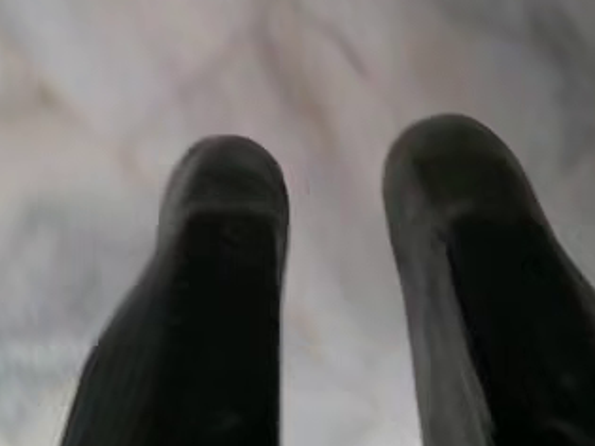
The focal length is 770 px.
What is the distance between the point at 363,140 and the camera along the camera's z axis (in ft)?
2.156

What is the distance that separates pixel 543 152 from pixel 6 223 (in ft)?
1.541

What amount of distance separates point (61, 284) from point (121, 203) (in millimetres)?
90

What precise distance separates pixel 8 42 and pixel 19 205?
145 millimetres

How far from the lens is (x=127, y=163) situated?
0.667 meters

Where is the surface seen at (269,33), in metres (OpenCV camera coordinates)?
(-0.025, -0.164, 0.652)

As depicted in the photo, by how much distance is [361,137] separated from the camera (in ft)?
2.155

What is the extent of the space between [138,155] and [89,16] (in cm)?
13.1

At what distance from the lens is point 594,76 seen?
643 mm

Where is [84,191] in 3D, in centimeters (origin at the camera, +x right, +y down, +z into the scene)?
(-18.7, -2.8, 67.1)

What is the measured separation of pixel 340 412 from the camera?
676 millimetres

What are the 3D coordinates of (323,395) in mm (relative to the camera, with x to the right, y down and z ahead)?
(22, 146, 675)

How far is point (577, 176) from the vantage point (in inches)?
25.65

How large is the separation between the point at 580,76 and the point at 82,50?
431 mm

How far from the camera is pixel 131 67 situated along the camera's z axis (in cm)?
65.8

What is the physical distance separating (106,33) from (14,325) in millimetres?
271

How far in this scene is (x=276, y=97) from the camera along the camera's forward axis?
65.7 cm

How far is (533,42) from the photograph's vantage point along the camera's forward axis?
643mm
